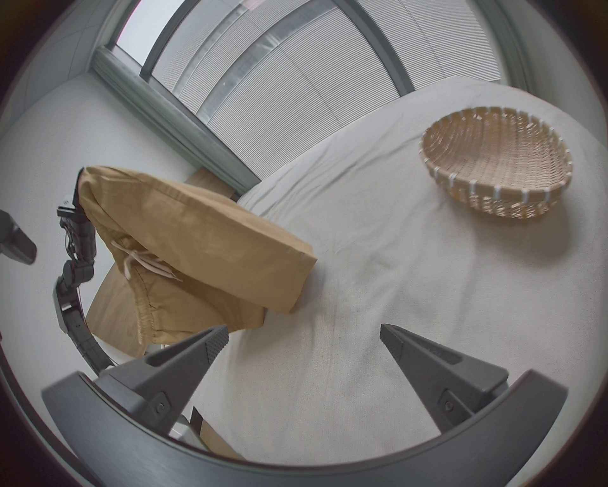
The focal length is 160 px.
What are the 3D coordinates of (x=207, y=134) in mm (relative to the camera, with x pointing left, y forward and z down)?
(791, 1073, -904)

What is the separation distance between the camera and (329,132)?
1080 millimetres

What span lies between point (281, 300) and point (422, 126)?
2.108 ft

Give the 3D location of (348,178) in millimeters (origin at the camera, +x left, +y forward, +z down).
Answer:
(-137, 465, -200)

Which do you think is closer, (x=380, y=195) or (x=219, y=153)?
(x=380, y=195)

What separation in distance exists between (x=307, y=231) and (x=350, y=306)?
0.246 metres

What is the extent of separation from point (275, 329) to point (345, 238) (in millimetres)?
237

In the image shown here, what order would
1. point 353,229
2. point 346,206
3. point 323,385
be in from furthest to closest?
1. point 346,206
2. point 353,229
3. point 323,385

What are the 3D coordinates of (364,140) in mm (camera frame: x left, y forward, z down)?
(-247, 567, -417)

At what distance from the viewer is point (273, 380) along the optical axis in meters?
0.238

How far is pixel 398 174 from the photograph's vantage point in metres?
0.336

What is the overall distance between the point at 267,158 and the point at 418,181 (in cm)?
132.3

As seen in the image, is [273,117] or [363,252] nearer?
[363,252]

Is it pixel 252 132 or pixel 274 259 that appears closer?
pixel 274 259

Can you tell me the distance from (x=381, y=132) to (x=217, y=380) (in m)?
0.962

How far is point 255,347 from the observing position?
314 millimetres

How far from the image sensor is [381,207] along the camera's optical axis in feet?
1.038

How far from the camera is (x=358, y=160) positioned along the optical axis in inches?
19.28

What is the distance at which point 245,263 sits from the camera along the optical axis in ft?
0.804

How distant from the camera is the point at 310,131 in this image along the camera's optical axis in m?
1.095

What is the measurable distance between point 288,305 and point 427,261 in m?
0.242

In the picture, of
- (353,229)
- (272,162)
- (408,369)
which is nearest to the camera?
(408,369)

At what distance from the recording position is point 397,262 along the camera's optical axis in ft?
0.748
